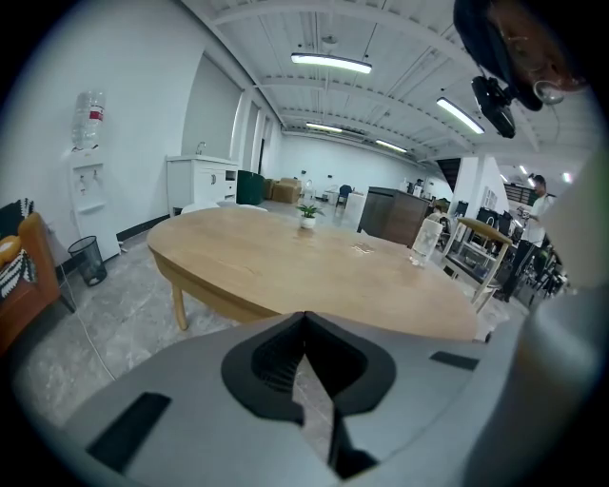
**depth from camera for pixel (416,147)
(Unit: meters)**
~3.52 metres

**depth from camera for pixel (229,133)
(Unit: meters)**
~2.34 metres

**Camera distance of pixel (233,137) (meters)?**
~2.53 metres

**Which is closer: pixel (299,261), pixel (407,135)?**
Pixel (299,261)

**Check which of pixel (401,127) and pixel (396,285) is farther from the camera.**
Pixel (401,127)

